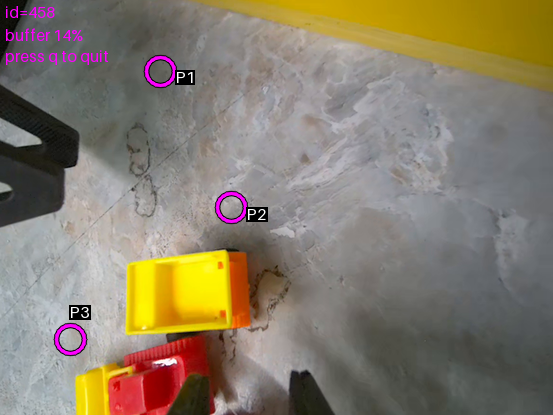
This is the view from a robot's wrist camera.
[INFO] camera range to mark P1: 0.184 meters.
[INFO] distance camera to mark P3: 0.167 meters.
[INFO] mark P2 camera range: 0.151 meters.
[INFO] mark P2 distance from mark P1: 0.096 meters.
